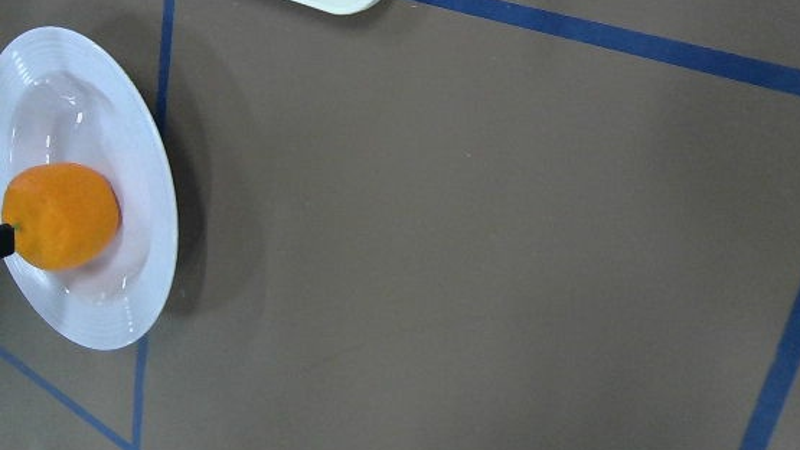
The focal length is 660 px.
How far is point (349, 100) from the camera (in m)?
0.370
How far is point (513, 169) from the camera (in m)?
0.328
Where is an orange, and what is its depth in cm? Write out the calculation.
Location: (62, 212)
Edge pixels: (41, 166), (82, 263)
Size in the image = sqrt((82 - 41)^2 + (263 - 166)^2) = 105 px
Real size ≈ 7.1 cm
Depth = focal length * real size / size in the image = 660 * 7.1 / 105 = 44.6 cm
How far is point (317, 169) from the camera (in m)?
0.388
